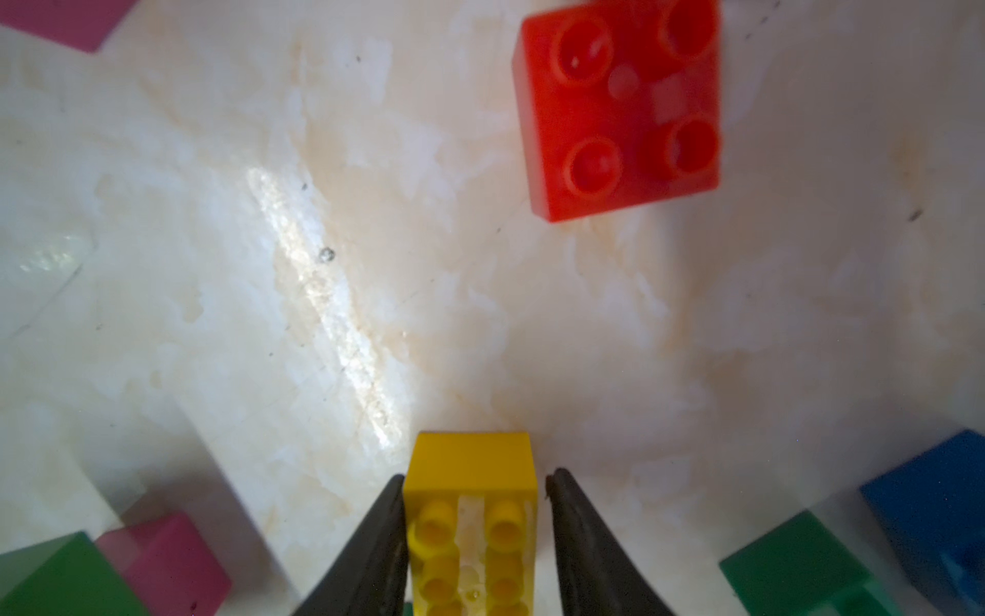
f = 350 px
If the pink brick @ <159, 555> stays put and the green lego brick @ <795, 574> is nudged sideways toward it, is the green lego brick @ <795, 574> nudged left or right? Left
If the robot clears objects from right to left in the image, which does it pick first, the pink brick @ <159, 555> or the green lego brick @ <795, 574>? The green lego brick
